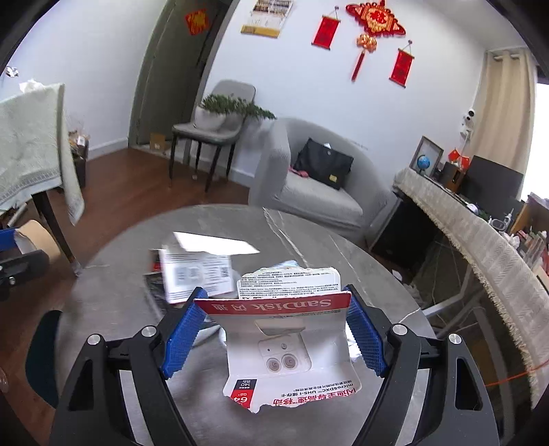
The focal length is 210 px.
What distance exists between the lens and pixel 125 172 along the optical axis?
132.6cm

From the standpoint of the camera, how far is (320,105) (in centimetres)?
131.9

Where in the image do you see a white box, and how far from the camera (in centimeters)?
[196,274], 17.6 centimeters

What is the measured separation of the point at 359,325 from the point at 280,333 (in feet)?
0.17

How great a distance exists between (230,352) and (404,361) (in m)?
0.10

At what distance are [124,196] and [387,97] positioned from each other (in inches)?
77.04

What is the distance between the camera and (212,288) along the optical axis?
0.618 feet

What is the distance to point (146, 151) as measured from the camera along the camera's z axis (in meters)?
1.77

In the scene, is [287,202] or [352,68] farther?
[352,68]

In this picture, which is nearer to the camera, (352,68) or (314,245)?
(314,245)

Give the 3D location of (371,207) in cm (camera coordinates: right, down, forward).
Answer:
(53.2, -13.0, 106.0)

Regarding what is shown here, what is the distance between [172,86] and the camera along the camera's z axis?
1.80 m

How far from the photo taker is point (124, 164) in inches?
56.33

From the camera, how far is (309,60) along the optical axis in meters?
1.16

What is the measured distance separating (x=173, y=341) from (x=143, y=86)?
2.48 meters

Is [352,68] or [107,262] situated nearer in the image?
[107,262]

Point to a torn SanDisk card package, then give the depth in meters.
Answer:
(285,347), 0.114 meters

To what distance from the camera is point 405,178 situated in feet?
4.37

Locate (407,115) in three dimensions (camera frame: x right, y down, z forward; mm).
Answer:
(1016, -879, 1180)
